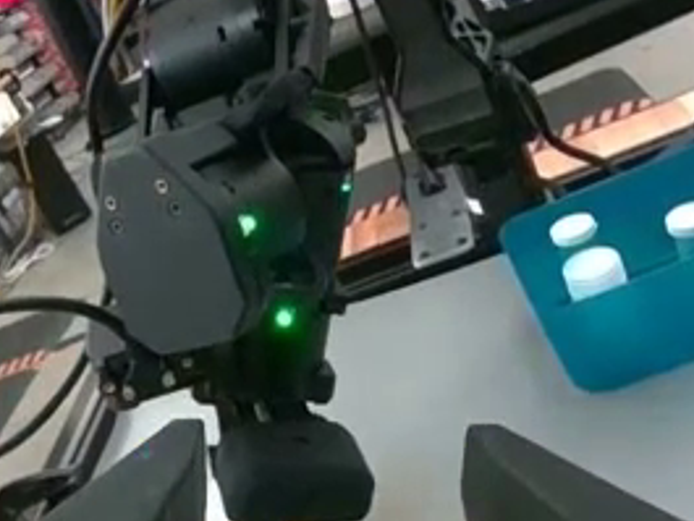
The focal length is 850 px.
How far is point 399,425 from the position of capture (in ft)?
1.850

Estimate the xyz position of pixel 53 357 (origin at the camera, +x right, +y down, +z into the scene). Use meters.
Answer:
(-1.144, 0.376, 3.188)

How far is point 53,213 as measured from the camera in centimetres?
443.7

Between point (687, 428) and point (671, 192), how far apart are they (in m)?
0.183

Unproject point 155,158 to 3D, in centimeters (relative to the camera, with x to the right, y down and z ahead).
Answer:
(-6.8, -3.6, 29.6)

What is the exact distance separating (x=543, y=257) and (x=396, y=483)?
18.3 centimetres

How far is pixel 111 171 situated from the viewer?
0.302 m

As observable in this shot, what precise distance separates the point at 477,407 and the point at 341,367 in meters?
0.138

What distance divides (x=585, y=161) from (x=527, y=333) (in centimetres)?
21.5

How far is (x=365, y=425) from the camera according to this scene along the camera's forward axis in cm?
58.0

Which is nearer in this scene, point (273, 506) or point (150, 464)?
point (150, 464)

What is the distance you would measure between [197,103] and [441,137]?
1.020 feet

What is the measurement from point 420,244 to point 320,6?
1.291 ft

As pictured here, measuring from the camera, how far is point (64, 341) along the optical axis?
3.263m

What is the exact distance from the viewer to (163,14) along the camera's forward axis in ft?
1.165

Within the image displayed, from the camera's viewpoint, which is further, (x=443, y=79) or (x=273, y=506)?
(x=443, y=79)

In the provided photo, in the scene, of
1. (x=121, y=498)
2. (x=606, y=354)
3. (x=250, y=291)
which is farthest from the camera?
(x=606, y=354)

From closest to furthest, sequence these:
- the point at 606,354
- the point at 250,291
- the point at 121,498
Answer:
the point at 121,498 < the point at 250,291 < the point at 606,354

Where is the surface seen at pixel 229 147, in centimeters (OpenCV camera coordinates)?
(-4.5, -4.2, 31.9)

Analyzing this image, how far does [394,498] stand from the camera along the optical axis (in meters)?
0.505

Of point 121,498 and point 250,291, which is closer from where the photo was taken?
point 121,498

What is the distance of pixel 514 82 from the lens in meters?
0.619

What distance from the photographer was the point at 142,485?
0.082 m
